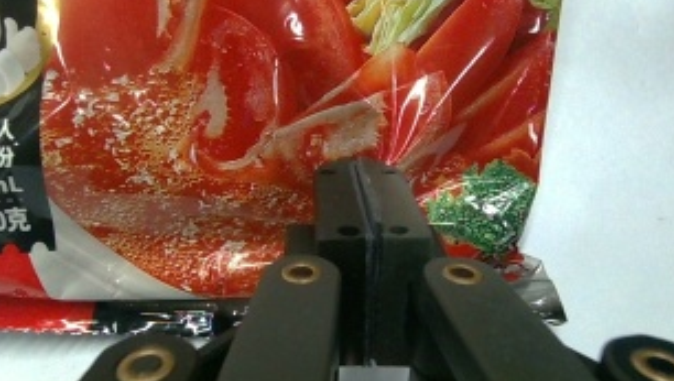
Estimate the true distance between point [225, 29] and point [276, 287]. -> Roughly 6.0 cm in a straight line.
Which of point [637, 7] and point [578, 291] is at the greater distance from the camera? -> Point [637, 7], I'd say.
What distance is there between point [578, 291] and point [67, 216]? -> About 12.0 cm, straight-line.
Please determine whether point [276, 287] is closer to the camera than point [278, 34]. -> yep
Point [225, 29] closer than 6 cm to the lens? -> nope
Tell me how far into the scene point [181, 93] sits, measured from the camera. -> The camera is 10.1 cm from point [181, 93].
What distance is point [67, 216] from the camera at? -> Approximately 9.9 cm.
